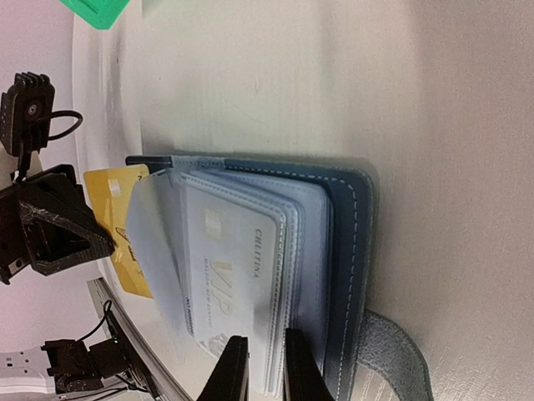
The tan-gold credit card at (110, 185) is located 11.2 cm from the end effector's fingertips.
